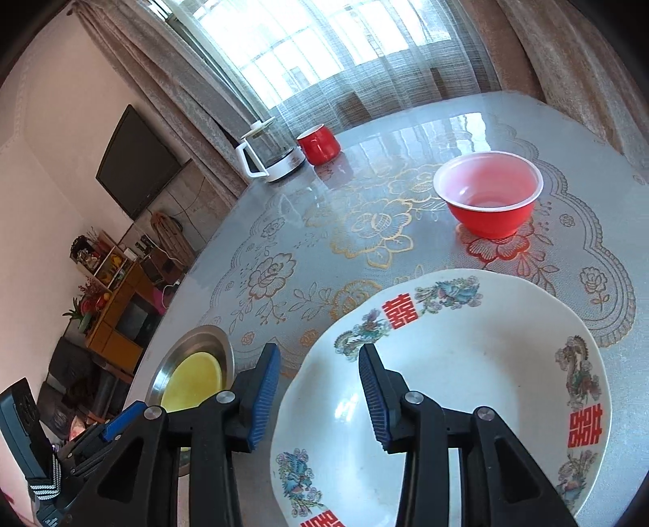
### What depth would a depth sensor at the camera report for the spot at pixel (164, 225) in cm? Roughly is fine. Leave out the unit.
167

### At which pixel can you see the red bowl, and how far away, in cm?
(488, 194), 22 cm

